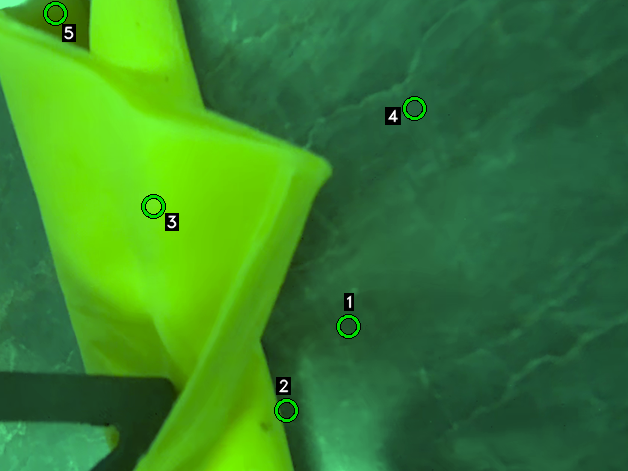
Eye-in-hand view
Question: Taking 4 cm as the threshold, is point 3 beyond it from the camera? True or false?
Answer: true

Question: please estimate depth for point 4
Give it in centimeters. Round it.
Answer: 10 cm

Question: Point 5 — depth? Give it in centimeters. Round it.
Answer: 12 cm

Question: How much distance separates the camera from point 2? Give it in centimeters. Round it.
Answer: 12 cm

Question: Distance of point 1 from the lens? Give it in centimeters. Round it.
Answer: 11 cm

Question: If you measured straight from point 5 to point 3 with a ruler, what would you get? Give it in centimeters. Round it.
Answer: 6 cm

